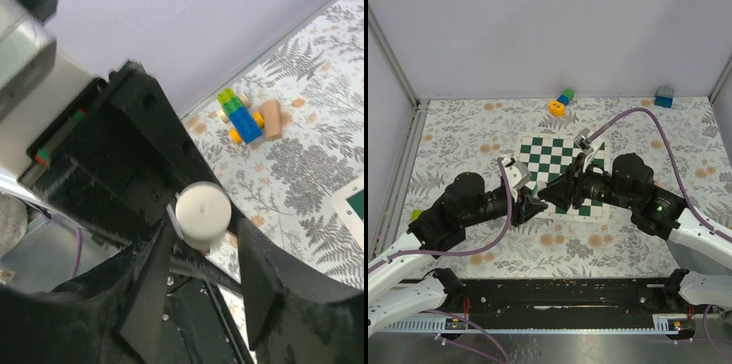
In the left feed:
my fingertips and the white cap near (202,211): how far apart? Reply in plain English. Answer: The Euclidean distance from the gripper fingertips to the white cap near (202,211) is 16 millimeters.
